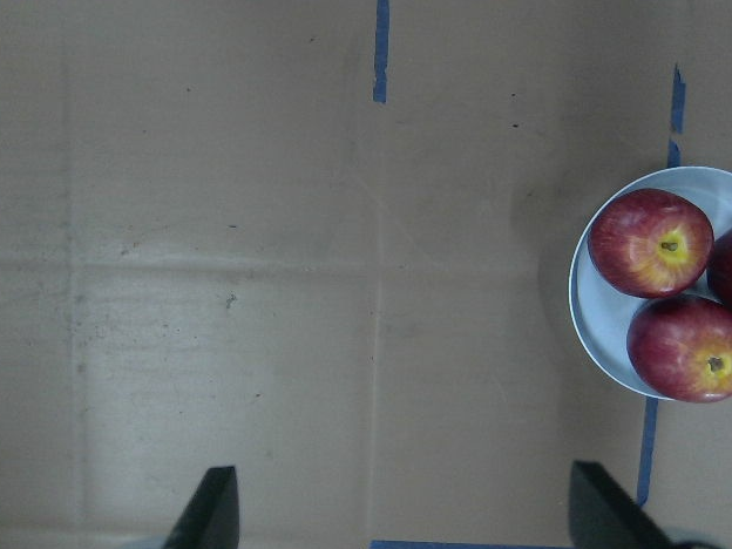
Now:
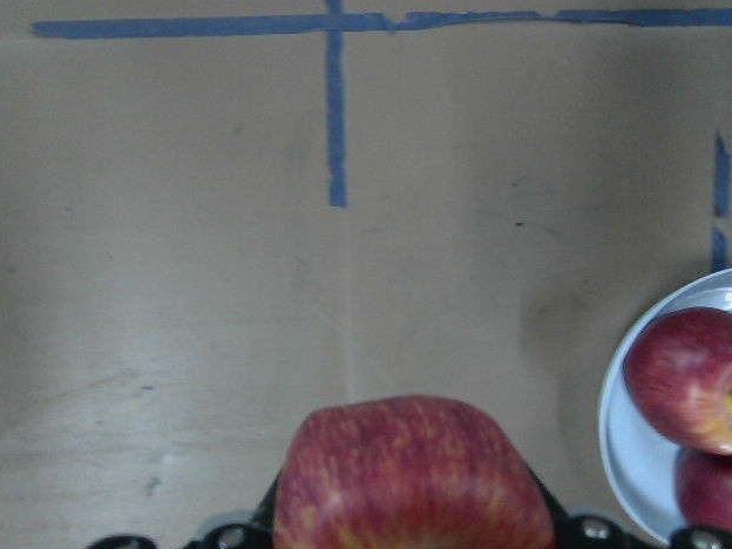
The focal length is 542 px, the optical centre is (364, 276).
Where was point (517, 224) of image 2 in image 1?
[514, 126]
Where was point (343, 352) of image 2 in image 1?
[376, 212]
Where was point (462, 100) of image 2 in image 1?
[480, 29]
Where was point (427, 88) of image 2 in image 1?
[454, 18]
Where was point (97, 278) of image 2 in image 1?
[206, 142]
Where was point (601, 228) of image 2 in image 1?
[579, 133]
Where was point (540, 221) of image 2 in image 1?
[532, 124]
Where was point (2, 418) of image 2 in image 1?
[129, 239]
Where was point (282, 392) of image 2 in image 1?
[329, 238]
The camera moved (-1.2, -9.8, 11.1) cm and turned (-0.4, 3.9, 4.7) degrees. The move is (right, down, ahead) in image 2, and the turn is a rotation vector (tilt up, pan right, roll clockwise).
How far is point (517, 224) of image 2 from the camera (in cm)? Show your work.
In image 1: (514, 126)
Lens distortion: small
With the camera's turn undone = (514, 126) rotated by (0.4, -3.9, -4.7) degrees = (463, 114)
Shift in y = 114 - 224 = -110 px
Pixels from centre = 114 - 276 = -162 px
Depth = (focal length * move down - pixels from centre * move ahead) / shift = (542 * (-9.8) - (-162) * 11.1) / (-110) = (-5311.6 - (-1798.2)) / (-110) = -3513.4 / (-110) = 31.9 cm
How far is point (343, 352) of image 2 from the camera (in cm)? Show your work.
In image 1: (376, 212)
Lens distortion: small
With the camera's turn undone = (376, 212) rotated by (0.4, -3.9, -4.7) degrees = (334, 209)
Shift in y = 209 - 352 = -143 px
Pixels from centre = 209 - 276 = -67 px
Depth = (focal length * move down - pixels from centre * move ahead) / shift = (542 * (-9.8) - (-67) * 11.1) / (-143) = (-5311.6 - (-743.7)) / (-143) = -4567.9 / (-143) = 31.9 cm
